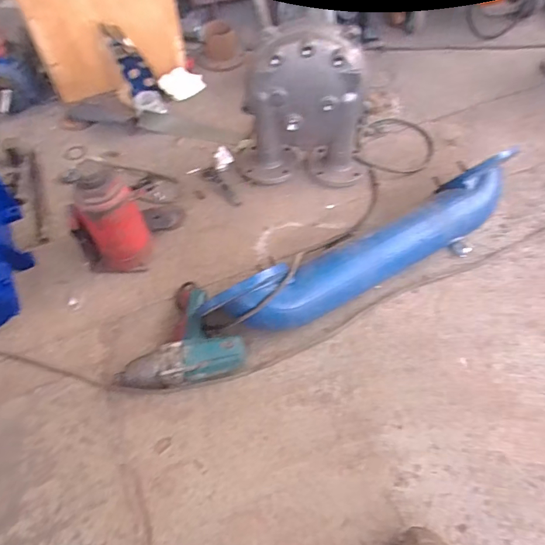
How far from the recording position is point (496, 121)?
126.6 centimetres

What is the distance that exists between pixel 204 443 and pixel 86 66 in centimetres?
123.1

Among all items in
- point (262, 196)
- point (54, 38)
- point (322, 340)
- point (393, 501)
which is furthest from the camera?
point (54, 38)

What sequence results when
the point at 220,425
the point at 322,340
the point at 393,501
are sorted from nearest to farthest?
the point at 393,501
the point at 220,425
the point at 322,340

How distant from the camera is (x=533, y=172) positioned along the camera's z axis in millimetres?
1139

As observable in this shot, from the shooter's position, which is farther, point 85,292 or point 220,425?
point 85,292

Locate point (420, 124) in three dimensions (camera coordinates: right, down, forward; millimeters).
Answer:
(486, -488, 1338)

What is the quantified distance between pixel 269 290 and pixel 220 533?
0.41 metres

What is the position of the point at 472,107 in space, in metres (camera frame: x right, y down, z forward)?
(0.655, -0.540, 1.333)

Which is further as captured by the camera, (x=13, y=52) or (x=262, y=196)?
(x=13, y=52)

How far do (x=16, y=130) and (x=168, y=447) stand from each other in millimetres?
1096

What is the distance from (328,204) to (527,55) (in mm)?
1079

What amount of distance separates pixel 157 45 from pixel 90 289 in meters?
0.90

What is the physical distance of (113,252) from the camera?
929mm

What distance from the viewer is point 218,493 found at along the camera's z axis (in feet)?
2.27

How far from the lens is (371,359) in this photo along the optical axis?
83.2 centimetres

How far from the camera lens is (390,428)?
750mm

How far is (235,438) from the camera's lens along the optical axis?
2.463 ft

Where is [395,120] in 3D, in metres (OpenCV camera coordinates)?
(0.387, -0.479, 1.278)

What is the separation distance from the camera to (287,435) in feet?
2.47

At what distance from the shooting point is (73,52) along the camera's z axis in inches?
50.03

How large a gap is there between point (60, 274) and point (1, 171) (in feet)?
1.51

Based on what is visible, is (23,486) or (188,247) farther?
(188,247)
